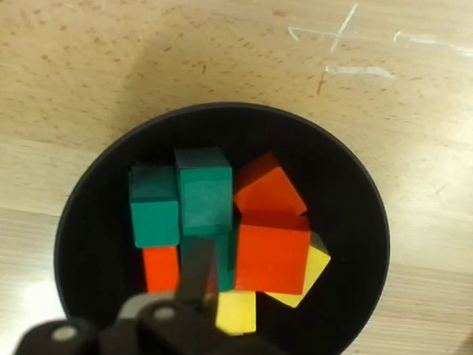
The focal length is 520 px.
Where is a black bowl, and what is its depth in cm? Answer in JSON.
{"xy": [311, 330], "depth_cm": 30.9}
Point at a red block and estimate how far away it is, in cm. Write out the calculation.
Position in the image: (274, 232)
Endpoints: (269, 291), (275, 213)
Size in pixels = √((275 − 269)² + (291 − 213)²) = 78 px
True size ≈ 4.3 cm
Depth = focal length × true size / size in pixels = 520 × 4.3 / 78 = 28.7 cm
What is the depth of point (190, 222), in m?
0.269
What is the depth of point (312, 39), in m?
0.295
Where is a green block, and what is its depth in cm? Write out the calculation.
Position in the image: (204, 168)
Endpoints: (179, 193), (232, 189)
Size in pixels = √((232 − 179)² + (193 − 189)²) = 53 px
True size ≈ 2.6 cm
Depth = focal length × true size / size in pixels = 520 × 2.6 / 53 = 25.5 cm
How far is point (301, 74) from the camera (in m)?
0.301
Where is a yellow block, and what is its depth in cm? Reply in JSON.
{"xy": [236, 312], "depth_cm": 29.9}
